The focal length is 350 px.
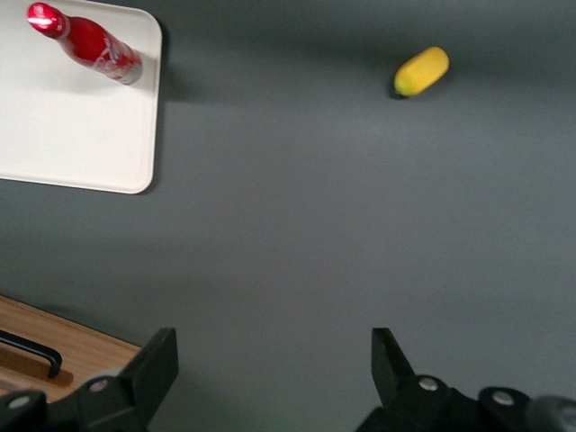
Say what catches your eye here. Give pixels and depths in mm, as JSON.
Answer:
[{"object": "tray", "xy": [64, 135], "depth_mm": 520}]

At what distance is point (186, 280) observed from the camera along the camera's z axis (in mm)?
572

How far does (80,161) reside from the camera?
0.528 metres

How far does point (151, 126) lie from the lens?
524mm

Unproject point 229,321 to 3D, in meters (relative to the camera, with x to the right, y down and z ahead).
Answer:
(-0.106, 0.180, 0.590)

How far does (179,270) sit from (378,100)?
42.0 cm

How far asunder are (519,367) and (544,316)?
0.108 m

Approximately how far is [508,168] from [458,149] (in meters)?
0.096

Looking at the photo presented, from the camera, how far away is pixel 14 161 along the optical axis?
522 mm

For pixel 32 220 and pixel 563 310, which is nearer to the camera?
pixel 32 220

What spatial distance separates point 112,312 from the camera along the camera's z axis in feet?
1.882

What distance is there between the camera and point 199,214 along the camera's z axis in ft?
1.820

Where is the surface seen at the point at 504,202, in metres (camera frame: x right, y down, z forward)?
(0.360, -0.024, 0.585)

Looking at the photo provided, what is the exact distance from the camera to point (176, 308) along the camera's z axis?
1.900 feet

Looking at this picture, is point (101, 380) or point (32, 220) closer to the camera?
point (101, 380)

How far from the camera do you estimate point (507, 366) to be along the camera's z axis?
2.104ft

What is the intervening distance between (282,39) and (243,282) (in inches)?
15.21

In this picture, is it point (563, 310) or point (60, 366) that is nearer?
point (60, 366)
